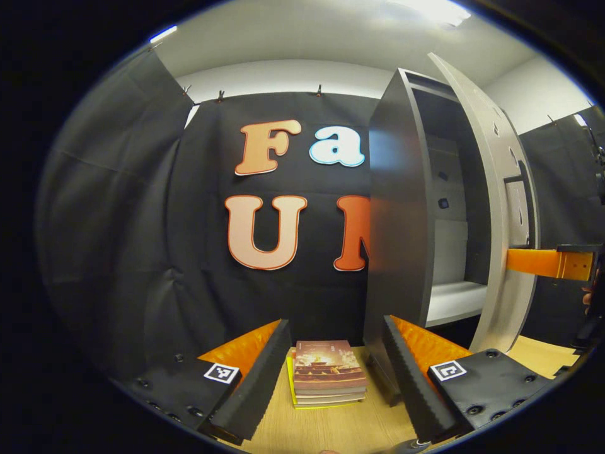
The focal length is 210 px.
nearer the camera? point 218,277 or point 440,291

point 440,291

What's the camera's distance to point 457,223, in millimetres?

567

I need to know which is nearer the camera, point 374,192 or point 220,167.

point 374,192

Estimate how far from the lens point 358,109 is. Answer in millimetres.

879

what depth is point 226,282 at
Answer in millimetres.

797

